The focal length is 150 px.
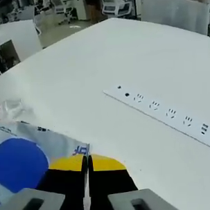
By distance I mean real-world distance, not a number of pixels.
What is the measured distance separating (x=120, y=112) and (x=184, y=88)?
0.186m

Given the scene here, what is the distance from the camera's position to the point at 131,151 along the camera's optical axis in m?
0.253

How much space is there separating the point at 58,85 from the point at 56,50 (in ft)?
0.890

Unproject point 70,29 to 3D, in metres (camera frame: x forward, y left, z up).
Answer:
(3.366, 0.864, 1.961)

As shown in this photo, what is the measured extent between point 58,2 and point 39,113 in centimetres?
473.9

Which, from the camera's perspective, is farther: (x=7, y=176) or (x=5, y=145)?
(x=5, y=145)

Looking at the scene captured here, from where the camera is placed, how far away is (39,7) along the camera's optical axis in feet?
13.066

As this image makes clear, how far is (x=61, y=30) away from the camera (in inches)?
135.69

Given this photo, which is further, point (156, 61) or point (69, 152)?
point (156, 61)

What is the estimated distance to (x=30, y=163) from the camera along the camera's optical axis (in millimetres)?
148

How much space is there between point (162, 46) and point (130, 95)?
30.3 centimetres

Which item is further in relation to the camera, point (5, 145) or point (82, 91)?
point (82, 91)

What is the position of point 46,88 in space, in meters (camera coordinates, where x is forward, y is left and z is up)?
(0.407, 0.173, 0.046)

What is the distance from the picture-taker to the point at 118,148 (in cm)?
26.1

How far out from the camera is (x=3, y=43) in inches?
57.32

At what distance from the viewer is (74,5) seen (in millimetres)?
3637

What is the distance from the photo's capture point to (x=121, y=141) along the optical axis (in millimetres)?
269
